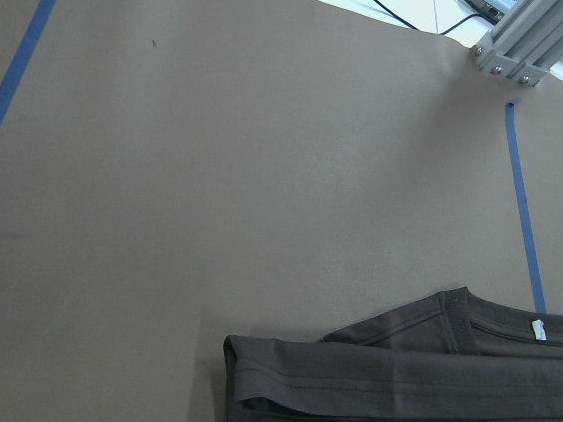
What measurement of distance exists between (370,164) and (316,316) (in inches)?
5.20

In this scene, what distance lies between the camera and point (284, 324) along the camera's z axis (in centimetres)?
28.9

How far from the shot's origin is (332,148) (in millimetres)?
359

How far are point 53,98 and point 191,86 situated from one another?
0.303ft

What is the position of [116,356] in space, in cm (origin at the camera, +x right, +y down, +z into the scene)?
(-9.0, 7.9, 25.5)

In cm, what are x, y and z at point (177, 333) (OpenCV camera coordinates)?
(-6.0, 7.1, 27.0)

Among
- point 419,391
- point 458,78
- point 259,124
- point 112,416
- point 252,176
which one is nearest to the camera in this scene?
point 112,416

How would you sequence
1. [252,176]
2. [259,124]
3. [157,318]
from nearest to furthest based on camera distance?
[157,318], [252,176], [259,124]

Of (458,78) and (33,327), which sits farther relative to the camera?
(458,78)

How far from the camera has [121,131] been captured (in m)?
0.315

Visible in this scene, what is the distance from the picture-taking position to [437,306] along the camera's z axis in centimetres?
32.3

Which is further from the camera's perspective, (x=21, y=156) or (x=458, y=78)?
(x=458, y=78)

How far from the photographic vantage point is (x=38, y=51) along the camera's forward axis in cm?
32.3

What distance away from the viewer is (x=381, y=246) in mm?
333

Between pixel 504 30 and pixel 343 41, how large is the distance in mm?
147

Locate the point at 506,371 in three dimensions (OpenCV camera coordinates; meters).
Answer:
(0.156, 0.111, 0.315)

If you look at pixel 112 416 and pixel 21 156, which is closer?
pixel 112 416

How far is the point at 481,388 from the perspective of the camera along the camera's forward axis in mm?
304

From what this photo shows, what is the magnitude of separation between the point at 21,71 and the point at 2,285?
5.76 inches

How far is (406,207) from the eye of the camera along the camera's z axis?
1.163 ft

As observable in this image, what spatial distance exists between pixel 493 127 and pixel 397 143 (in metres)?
0.109

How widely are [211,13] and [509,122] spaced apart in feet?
0.936

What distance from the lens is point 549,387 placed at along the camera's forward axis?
32.1 centimetres
